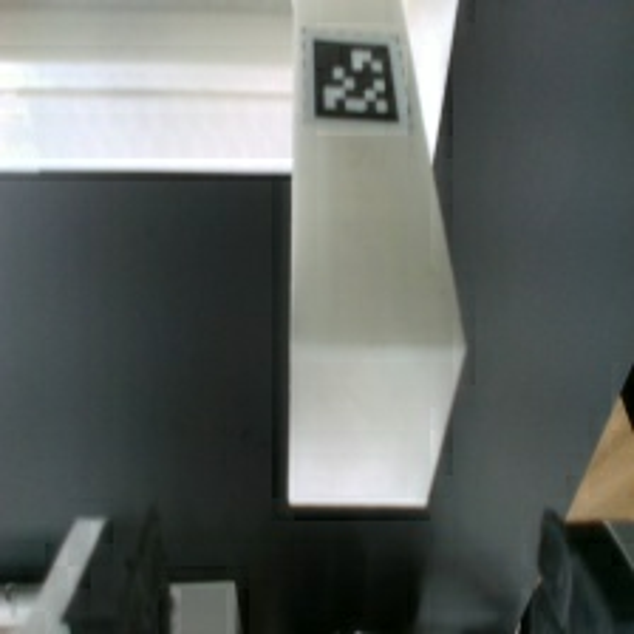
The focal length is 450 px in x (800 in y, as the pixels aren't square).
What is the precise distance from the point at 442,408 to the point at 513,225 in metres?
0.19

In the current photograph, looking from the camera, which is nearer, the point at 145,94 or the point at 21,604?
the point at 145,94

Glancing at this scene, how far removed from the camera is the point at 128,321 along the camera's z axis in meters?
0.27

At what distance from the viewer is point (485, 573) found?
0.42 meters

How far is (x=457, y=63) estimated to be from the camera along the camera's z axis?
21.0 cm

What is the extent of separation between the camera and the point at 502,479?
1.168ft

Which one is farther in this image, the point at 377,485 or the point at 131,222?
the point at 131,222

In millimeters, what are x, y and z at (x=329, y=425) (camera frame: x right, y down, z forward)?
(2, 12, 84)

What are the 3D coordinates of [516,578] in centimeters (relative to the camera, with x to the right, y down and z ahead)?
(18.6, 14.3, 42.8)

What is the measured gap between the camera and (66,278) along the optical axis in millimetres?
257

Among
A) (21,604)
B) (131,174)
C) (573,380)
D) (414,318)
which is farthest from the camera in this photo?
(21,604)

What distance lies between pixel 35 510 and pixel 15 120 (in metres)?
0.24

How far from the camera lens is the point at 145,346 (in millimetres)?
283

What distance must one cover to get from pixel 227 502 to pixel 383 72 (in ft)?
0.94

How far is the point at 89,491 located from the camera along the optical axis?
13.58 inches

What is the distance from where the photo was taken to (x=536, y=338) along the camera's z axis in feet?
0.95

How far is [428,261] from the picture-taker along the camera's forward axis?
0.09 m

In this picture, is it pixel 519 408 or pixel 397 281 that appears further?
pixel 519 408

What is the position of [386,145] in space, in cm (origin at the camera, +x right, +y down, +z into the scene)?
(1.4, -2.1, 10.0)

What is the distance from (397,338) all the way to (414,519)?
1.055 feet

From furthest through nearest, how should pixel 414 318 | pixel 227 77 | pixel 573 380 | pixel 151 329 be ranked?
pixel 573 380 → pixel 151 329 → pixel 227 77 → pixel 414 318

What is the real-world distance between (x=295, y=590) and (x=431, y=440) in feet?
1.20

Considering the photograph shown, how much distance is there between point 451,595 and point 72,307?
0.36m
